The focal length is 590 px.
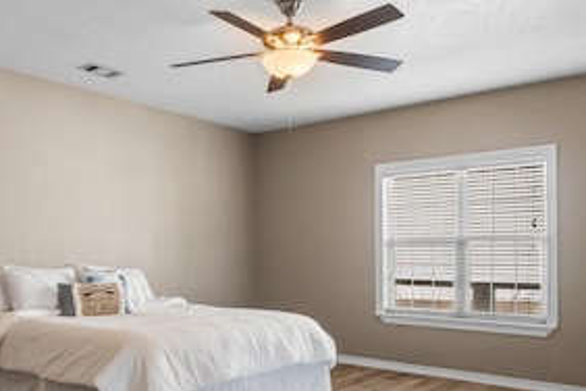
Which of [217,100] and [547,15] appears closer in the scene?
[547,15]

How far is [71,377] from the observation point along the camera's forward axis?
3181 millimetres

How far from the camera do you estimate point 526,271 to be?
5.48m

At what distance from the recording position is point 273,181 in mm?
6927

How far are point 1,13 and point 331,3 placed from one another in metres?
1.98

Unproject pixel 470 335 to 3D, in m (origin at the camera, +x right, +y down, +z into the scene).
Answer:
(1.58, 1.31, 5.59)

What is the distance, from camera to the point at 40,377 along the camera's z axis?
11.2 feet

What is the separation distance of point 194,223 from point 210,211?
301 millimetres

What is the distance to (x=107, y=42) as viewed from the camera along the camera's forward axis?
4022mm

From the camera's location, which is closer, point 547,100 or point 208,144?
point 547,100

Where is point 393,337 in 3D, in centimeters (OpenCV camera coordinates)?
(96, 144, 596)

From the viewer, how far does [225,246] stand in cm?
657

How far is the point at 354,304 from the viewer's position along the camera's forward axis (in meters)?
6.23

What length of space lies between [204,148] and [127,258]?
5.32ft

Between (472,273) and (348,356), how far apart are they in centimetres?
151

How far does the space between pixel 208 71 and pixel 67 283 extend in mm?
1998

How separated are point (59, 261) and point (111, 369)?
80.1 inches

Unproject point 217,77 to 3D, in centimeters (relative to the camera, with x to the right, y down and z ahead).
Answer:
(-65, -94, 490)

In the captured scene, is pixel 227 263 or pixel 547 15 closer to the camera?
pixel 547 15

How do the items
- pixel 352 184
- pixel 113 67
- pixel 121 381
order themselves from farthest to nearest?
pixel 352 184 > pixel 113 67 > pixel 121 381

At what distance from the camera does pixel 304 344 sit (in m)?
4.12

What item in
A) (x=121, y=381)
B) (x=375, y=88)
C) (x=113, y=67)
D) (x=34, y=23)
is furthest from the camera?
(x=375, y=88)

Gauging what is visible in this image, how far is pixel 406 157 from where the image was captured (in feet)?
19.9
